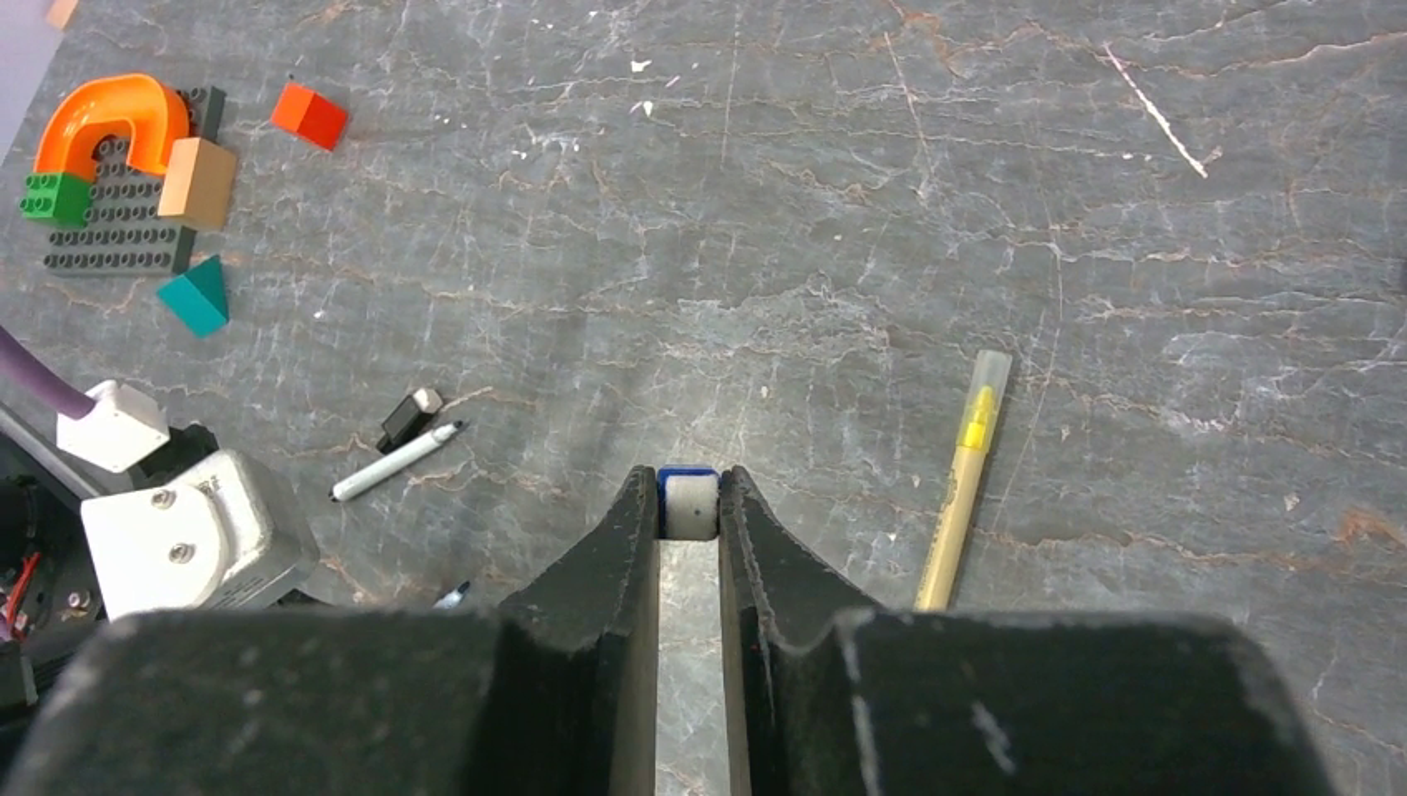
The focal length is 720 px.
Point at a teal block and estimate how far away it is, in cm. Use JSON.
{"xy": [196, 296], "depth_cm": 42.2}
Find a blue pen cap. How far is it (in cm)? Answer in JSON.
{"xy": [689, 503], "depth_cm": 12.6}
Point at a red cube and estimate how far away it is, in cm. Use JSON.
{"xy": [309, 111], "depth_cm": 40.5}
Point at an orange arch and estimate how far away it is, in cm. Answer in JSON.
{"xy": [116, 123], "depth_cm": 46.2}
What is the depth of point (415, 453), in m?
0.359
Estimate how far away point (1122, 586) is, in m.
0.254
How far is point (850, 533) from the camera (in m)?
0.289
